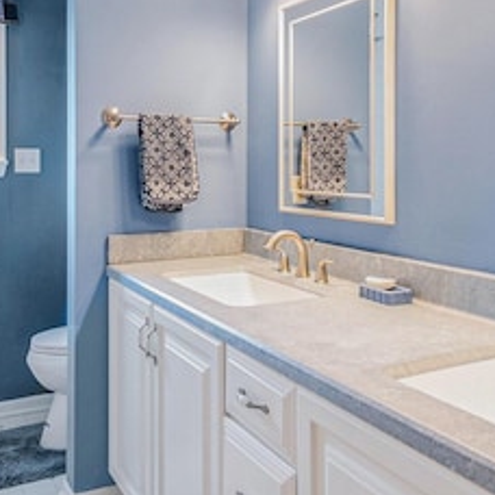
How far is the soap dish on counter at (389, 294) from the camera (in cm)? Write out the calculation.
Edge pixels: (358, 293), (414, 296)
Actual size: about 14.3 cm
Size in pixels = sqrt((414 - 358)^2 + (296 - 293)^2) = 56 px
Focal length: about 630 px
Depth = focal length * actual size / size in pixels = 630 * 14.3 / 56 = 160.9 cm
